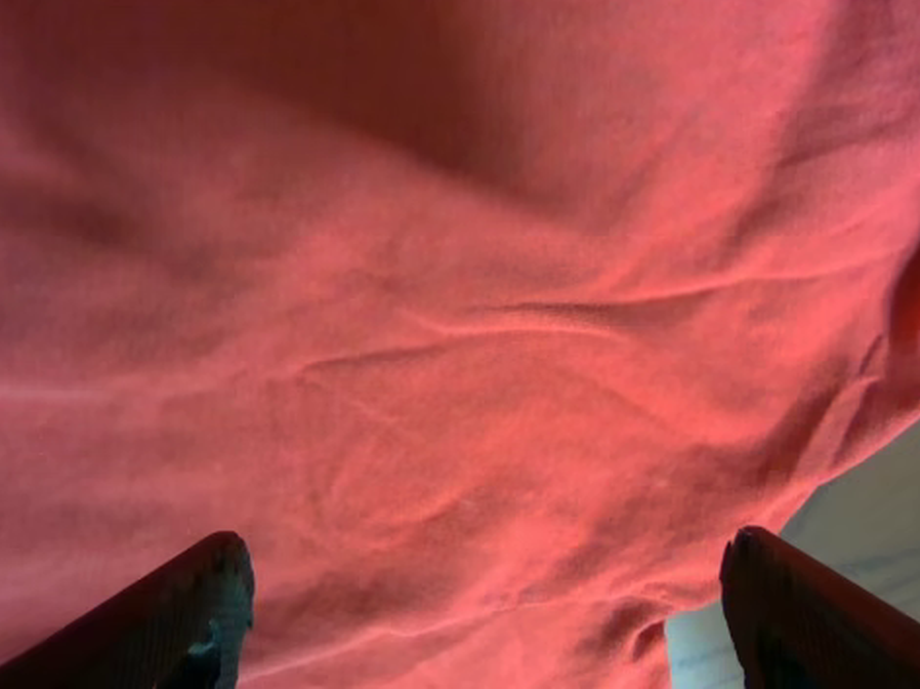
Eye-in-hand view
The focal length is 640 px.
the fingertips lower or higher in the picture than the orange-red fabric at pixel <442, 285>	lower
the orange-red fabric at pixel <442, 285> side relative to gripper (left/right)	left
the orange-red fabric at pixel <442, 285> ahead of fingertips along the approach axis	7 cm
